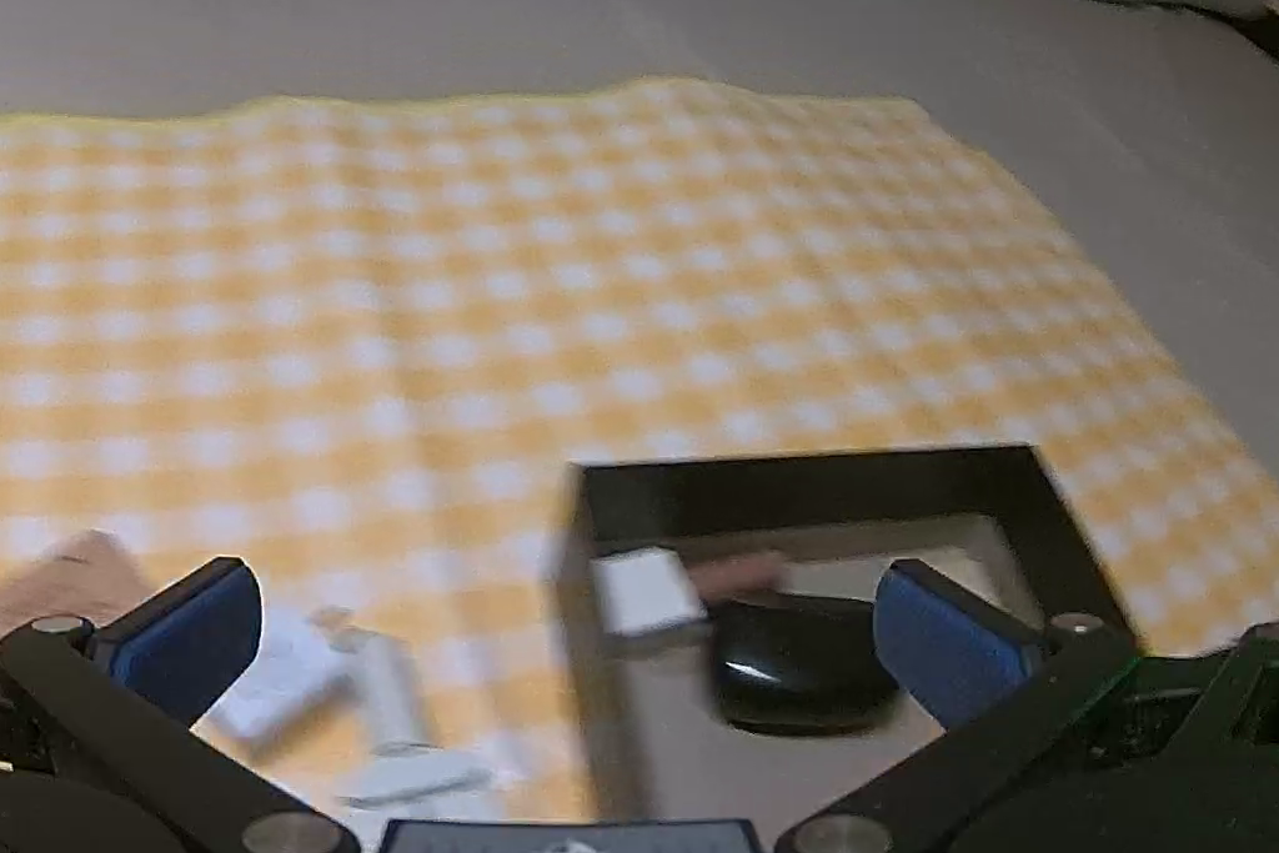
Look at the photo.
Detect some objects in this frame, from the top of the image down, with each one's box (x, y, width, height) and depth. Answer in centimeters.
- black open box: [556, 446, 574, 401]; 29.9 cm
- white small box: [593, 547, 113, 91]; 32.2 cm
- black computer mouse: [707, 594, 190, 142]; 30.4 cm
- white small box: [207, 612, 144, 139]; 27.9 cm

